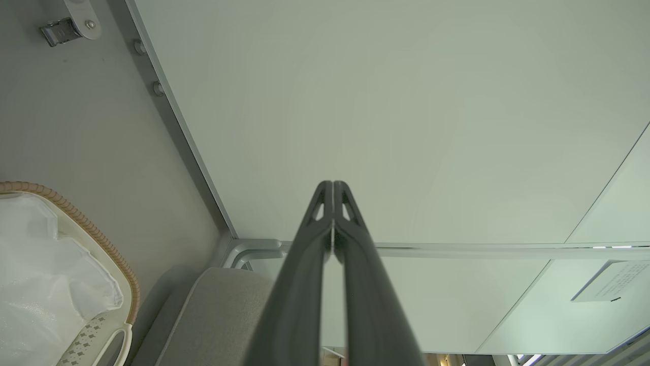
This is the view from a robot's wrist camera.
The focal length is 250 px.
3D dist the spot at pixel <240, 259> to the basket at <108, 254>:
0.576 m.
the basket at <108, 254>/the spot at pixel <240, 259> closer to camera:
The basket at <108, 254>.
true distance the spot at pixel <403, 111> to the spot at pixel <422, 217>:
0.354 m.
range to the spot at pixel <403, 111>:
0.557 m.
more remote of the spot at pixel <416, 117> and the spot at pixel <470, 248>:
The spot at pixel <470, 248>.
